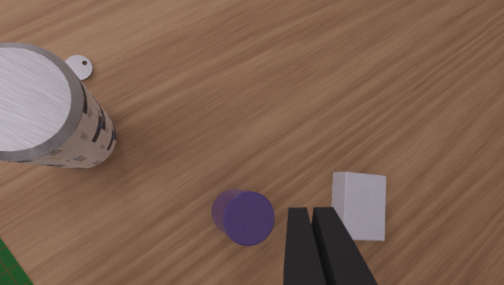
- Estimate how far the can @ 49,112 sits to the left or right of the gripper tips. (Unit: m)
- 0.110 m to the left
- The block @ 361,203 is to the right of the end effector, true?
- Yes
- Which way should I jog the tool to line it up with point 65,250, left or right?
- Left
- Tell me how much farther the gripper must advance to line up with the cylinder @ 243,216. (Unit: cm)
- 7.9 cm
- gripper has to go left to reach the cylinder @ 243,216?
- Yes
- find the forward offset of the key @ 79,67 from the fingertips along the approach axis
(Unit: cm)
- 16.9 cm
